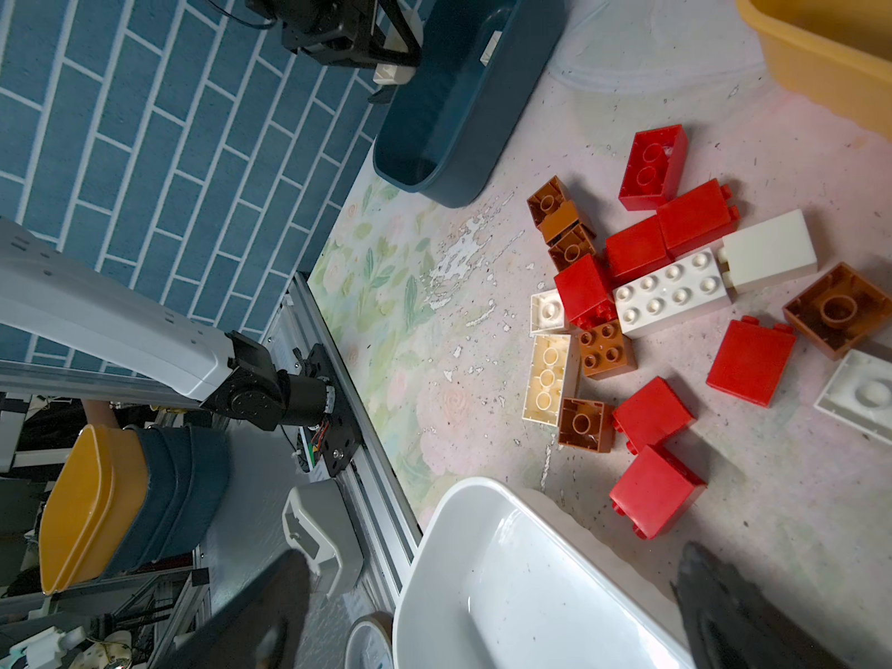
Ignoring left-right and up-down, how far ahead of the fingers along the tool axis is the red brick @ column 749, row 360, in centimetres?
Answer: 12.3cm
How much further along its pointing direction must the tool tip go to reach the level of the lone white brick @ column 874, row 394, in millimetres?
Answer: 89mm
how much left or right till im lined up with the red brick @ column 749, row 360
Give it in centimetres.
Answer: right by 14.8cm
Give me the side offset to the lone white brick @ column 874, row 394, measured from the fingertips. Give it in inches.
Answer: right by 7.3in
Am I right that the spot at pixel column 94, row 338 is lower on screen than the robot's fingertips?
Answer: no
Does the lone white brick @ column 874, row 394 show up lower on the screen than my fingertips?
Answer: no
